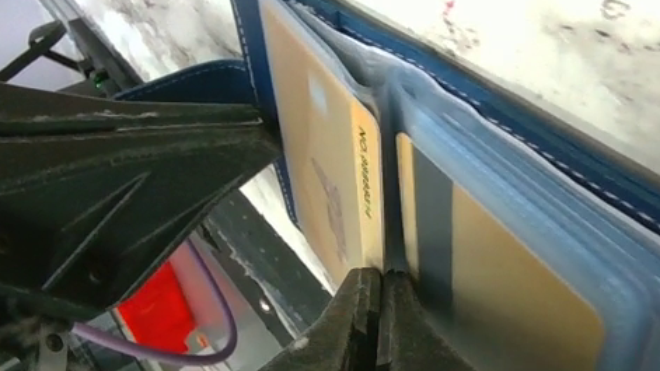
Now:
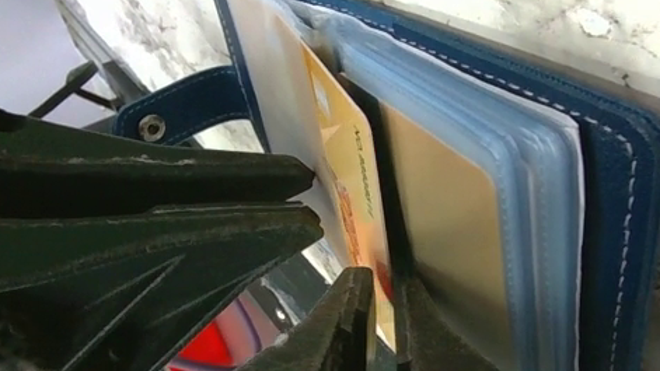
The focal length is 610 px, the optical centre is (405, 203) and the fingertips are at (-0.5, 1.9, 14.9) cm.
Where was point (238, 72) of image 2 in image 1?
[253, 78]
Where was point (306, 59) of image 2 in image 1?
[354, 109]
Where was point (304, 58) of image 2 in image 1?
[352, 108]
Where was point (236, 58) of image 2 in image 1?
[253, 68]
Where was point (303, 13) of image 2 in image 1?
[353, 56]
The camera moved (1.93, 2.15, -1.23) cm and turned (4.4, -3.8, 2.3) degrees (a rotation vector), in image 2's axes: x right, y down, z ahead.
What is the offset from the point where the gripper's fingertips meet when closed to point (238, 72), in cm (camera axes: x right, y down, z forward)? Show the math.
Same point in image 1: (253, 78)
Lens distortion: small
Without the rotation = (253, 78) rotated by (-4.4, 3.8, -2.3) degrees = (293, 133)
Shift in y = 133 - 72 = 61 px
Pixels from centre = 133 - 203 = -70 px
Depth = (focal length * move down - pixels from centre * move ahead) / shift = (610 * 2.15 - (-70) * (-1.23)) / 61 = (1311.5 - 86.1) / 61 = 1225.4 / 61 = 20.1 cm
Right of the camera = (x - centre x) * depth / focal length = (238 - 405) * 20.1 / 610 = -5.5 cm
Down from the camera = (y - centre y) * depth / focal length = (72 - 203) * 20.1 / 610 = -4.3 cm
From the fingertips = (right, down, depth) - fingertips = (-5.5, -4.3, 20.1) - (-0.5, 1.9, 14.9) = (-5.0, -6.2, 5.2) cm
Between the fingers? no
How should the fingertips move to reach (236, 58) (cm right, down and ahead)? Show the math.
Same point in image 1: (253, 68)
Lens distortion: small
Without the rotation = (253, 68) rotated by (-4.4, 3.8, -2.3) degrees = (293, 123)
Shift in y = 123 - 58 = 65 px
Pixels from centre = 123 - 203 = -80 px
Depth = (focal length * move down - pixels from centre * move ahead) / shift = (610 * 2.15 - (-80) * (-1.23)) / 65 = (1311.5 - 98.4) / 65 = 1213.1 / 65 = 18.7 cm
Right of the camera = (x - centre x) * depth / focal length = (236 - 405) * 18.7 / 610 = -5.2 cm
Down from the camera = (y - centre y) * depth / focal length = (58 - 203) * 18.7 / 610 = -4.4 cm
From the fingertips = (right, down, depth) - fingertips = (-5.2, -4.4, 18.7) - (-0.5, 1.9, 14.9) = (-4.7, -6.3, 3.8) cm
Between the fingers? no
